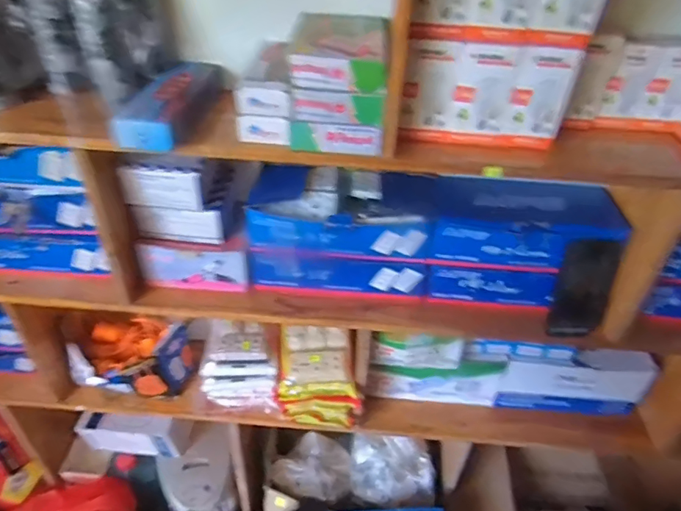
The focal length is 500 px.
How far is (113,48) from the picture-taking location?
67.5 cm

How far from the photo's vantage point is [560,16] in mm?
583

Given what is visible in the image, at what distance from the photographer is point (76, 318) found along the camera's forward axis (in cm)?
101.6

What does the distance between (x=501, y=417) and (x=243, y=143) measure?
773mm

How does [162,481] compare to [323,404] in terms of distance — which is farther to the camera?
[162,481]

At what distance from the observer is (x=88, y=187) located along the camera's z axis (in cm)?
69.1

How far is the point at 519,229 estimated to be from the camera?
0.76 metres

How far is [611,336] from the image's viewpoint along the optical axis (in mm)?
821

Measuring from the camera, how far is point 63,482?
3.973 ft

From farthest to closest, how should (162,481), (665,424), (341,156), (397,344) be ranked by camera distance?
(162,481), (665,424), (397,344), (341,156)

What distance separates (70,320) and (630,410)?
1.15 metres

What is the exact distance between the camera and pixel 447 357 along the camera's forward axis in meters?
0.91

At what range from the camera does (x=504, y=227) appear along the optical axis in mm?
765

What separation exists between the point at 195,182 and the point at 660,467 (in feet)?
3.59

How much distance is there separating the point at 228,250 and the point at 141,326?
0.36 m

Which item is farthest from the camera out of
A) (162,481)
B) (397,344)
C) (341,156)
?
(162,481)

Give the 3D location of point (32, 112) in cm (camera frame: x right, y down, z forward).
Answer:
(-46.7, -21.7, 76.2)

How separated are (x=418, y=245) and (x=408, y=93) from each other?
25.3 centimetres

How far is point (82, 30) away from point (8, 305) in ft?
1.54

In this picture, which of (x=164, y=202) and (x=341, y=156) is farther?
(x=164, y=202)

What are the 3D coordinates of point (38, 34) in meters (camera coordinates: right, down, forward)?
(-0.423, -0.308, 0.706)

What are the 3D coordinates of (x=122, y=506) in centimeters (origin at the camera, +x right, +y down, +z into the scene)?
(-52.5, 60.5, 117.9)
